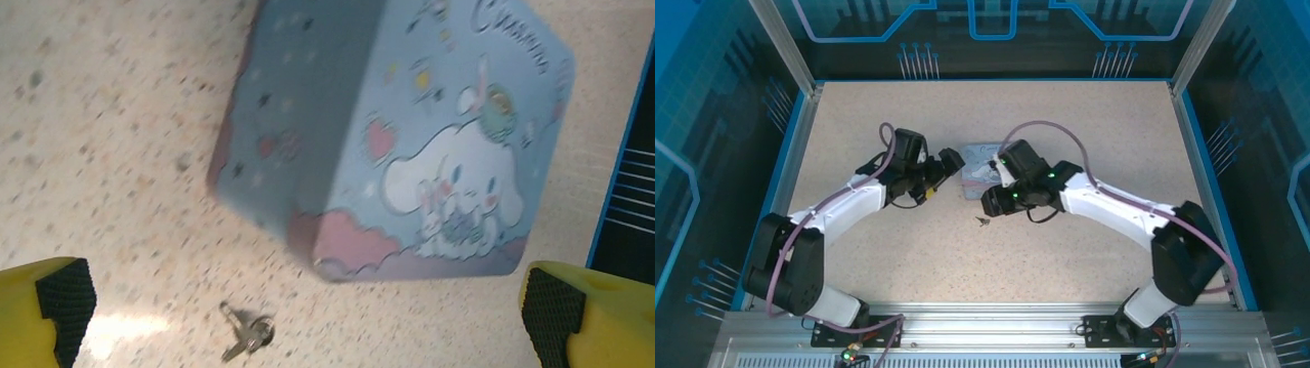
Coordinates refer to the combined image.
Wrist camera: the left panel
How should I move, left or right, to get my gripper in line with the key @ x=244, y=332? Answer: Confirmed: left.
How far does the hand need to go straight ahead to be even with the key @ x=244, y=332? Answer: Around 7.9 cm forward.
